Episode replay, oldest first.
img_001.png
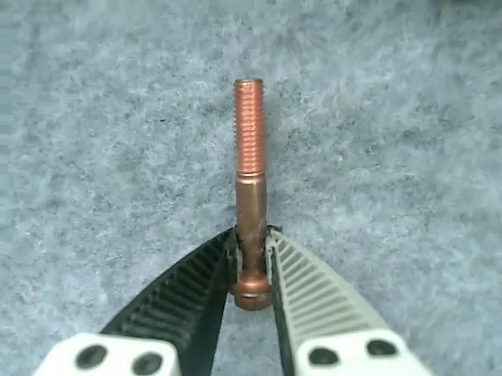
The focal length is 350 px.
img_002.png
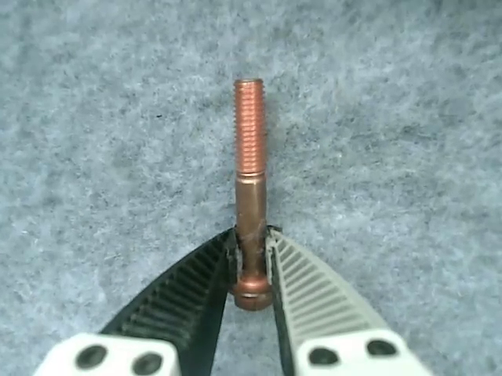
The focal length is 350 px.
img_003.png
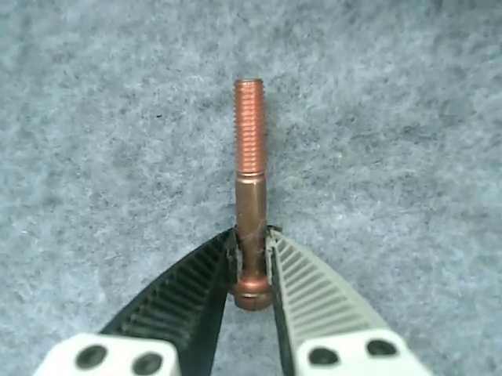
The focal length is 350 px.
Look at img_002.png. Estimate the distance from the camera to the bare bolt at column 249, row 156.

10.9 cm, roughly.

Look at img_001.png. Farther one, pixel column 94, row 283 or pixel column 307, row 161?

pixel column 94, row 283

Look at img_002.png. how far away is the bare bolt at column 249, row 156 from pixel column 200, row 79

I'd say 3.2 cm.

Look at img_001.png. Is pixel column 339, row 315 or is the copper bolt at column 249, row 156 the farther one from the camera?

The copper bolt at column 249, row 156 is the more distant one.

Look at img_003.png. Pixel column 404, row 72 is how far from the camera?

It's roughly 10.9 cm from the lens.

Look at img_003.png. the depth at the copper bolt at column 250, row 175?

Close to 11.0 cm.

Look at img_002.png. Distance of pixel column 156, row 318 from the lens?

8.6 cm or so.

